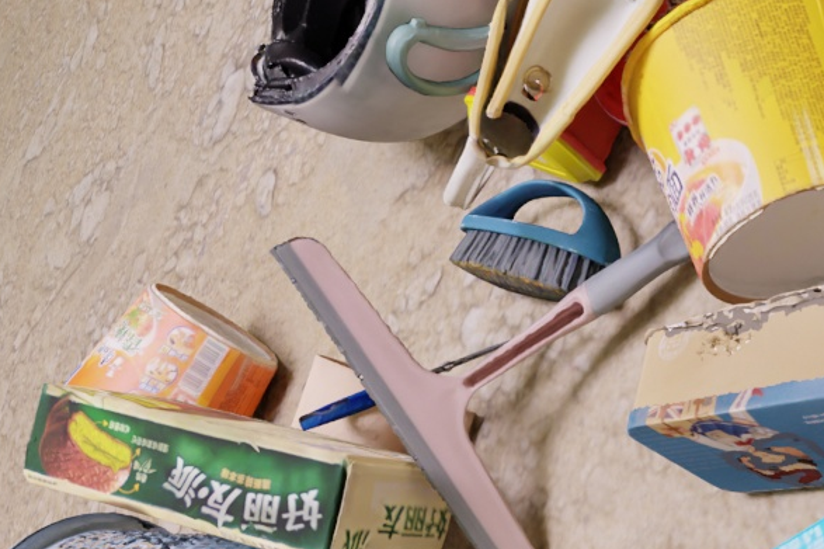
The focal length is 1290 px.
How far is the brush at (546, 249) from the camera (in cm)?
79.6
